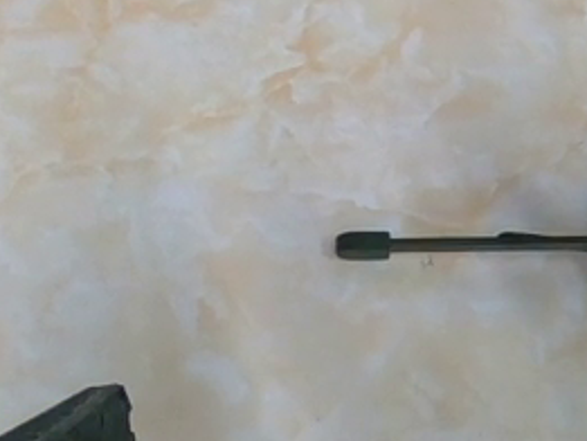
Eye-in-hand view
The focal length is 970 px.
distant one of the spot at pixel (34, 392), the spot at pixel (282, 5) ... spot at pixel (282, 5)
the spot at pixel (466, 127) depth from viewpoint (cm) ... 42.5
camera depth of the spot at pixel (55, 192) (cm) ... 38.9
